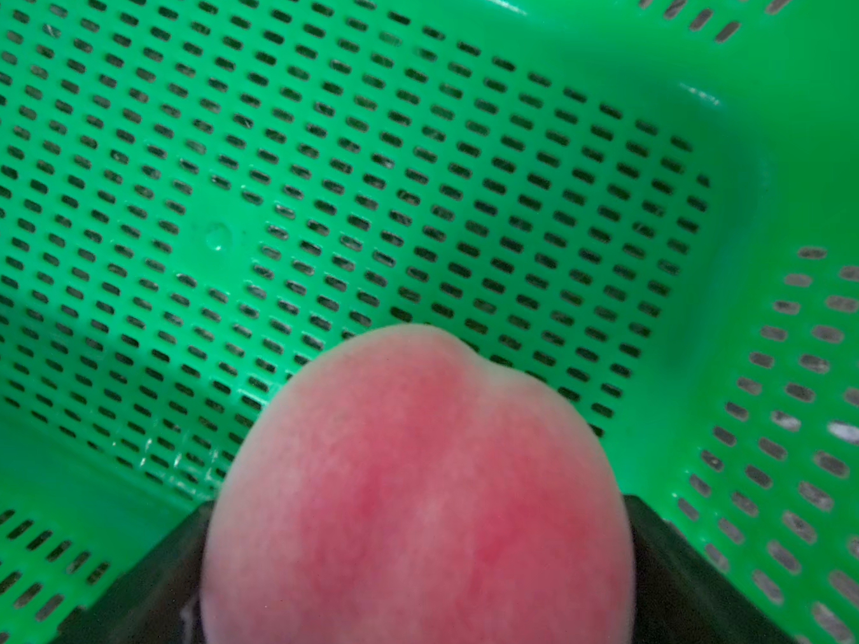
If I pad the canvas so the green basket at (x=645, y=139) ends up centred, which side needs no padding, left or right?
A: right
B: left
B
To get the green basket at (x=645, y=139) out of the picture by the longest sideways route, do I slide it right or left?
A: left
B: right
A
